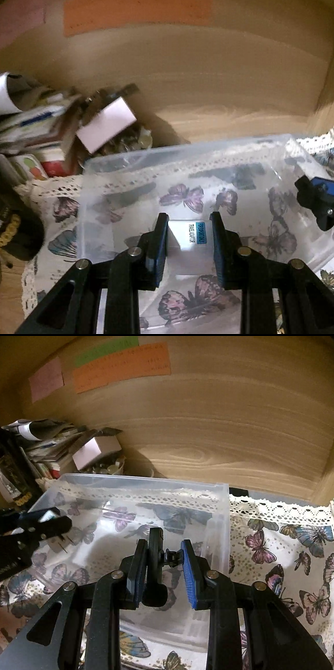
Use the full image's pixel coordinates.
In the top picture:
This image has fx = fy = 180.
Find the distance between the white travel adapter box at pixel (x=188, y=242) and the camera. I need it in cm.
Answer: Looks like 9.7 cm.
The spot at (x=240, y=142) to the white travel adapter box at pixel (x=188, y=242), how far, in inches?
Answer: About 6.2 in apart.
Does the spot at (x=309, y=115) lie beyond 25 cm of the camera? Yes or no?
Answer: Yes
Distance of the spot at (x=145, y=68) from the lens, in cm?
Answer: 22.8 cm or so.
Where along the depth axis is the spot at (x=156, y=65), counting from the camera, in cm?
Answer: I'd estimate 22.7 cm.
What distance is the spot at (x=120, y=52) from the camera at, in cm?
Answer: I'd say 20.3 cm.
